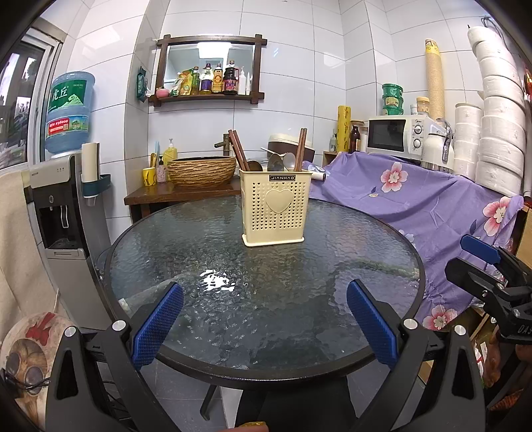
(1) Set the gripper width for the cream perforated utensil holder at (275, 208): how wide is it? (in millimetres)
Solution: 135 millimetres
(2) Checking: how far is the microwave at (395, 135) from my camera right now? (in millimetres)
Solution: 876 millimetres
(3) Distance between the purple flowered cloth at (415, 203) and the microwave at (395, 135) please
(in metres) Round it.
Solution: 0.47 metres
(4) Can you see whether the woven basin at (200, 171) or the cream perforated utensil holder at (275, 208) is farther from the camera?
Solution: The woven basin
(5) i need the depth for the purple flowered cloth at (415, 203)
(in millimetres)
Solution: 663 millimetres
